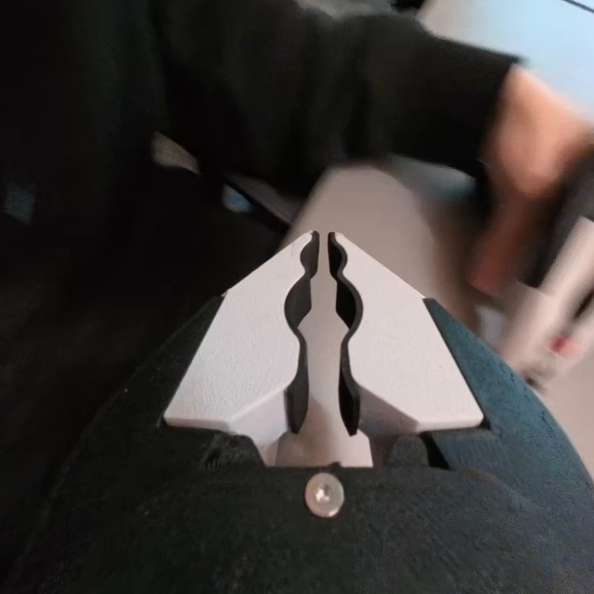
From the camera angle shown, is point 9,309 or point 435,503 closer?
point 435,503

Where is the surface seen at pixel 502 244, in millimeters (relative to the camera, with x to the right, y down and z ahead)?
(123, -32, 184)

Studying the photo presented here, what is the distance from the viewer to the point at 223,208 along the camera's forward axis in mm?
305

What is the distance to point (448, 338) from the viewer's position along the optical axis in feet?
0.263

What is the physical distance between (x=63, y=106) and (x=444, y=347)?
18.4 cm

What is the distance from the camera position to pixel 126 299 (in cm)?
22.6

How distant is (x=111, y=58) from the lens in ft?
0.525

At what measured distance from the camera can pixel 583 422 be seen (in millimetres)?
200

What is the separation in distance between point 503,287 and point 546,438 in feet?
0.521

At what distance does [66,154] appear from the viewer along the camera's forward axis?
0.161 metres

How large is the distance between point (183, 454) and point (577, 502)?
0.214 ft

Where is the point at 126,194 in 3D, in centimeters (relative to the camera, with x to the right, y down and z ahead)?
(-10.5, -6.7, 21.2)

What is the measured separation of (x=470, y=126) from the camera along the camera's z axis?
185 mm

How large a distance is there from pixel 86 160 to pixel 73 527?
169 mm

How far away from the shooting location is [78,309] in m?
0.201

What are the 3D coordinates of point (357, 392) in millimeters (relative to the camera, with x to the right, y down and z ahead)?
(13, 19, 71)

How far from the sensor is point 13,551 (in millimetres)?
191

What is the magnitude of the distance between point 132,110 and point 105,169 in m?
0.040

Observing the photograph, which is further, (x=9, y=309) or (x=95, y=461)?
(x=9, y=309)

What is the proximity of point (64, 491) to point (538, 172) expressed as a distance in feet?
0.726
